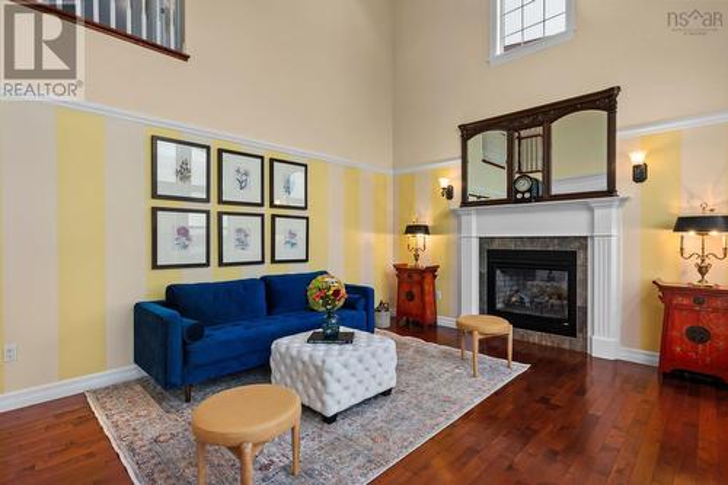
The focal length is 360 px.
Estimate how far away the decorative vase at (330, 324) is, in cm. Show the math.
Edge pixels: (332, 309), (329, 339)
Real size ≈ 24.7 cm
Size in the image = √((332 - 329)² + (339 - 309)²) = 30 px
Distance from the camera = focal length × real size / size in the image = 360 × 24.7 / 30 = 296.4 cm
